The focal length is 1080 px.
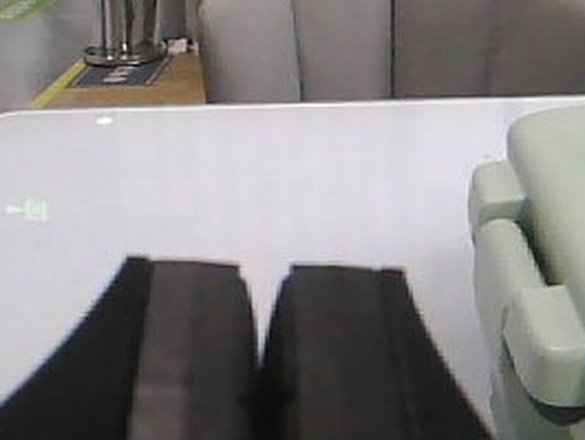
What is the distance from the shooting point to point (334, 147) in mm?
839

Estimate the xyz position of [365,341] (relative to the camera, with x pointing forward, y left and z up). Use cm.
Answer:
(10.0, -0.7, -1.1)

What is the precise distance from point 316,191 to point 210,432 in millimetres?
670

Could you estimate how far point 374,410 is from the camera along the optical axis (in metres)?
0.090

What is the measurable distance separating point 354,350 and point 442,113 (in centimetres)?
81.8

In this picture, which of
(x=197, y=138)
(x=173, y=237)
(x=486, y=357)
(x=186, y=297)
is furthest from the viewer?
(x=197, y=138)

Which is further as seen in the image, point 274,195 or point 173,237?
point 274,195

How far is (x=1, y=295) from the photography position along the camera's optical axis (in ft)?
2.073

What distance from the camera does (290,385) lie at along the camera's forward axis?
9.3 cm

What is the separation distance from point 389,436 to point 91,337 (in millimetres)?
29

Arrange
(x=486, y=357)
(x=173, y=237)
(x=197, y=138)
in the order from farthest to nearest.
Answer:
(x=197, y=138) > (x=173, y=237) > (x=486, y=357)

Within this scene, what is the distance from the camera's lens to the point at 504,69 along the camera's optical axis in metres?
1.333

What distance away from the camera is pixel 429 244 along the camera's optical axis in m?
0.669

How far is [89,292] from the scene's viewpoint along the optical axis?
24.70 inches

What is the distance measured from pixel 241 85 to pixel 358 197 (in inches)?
23.27

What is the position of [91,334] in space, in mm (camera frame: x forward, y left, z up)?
(100, 18, -10)

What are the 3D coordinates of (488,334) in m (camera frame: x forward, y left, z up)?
(0.477, -0.084, -0.049)

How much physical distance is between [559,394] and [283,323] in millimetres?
292

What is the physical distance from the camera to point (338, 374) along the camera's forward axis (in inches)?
3.72

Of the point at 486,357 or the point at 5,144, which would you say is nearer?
the point at 486,357

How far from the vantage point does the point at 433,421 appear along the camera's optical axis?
0.090 meters

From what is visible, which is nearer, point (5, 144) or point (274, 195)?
point (274, 195)

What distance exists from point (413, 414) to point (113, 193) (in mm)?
695
